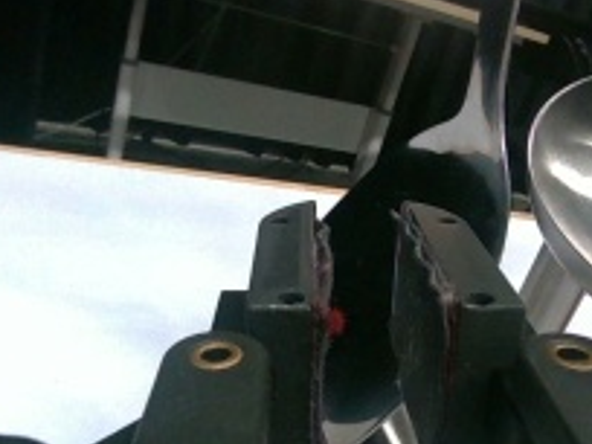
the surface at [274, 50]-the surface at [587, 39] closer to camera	The surface at [587, 39].
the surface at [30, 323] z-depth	0.24 m.
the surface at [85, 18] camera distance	1.86 m.
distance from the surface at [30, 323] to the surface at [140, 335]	0.04 m.
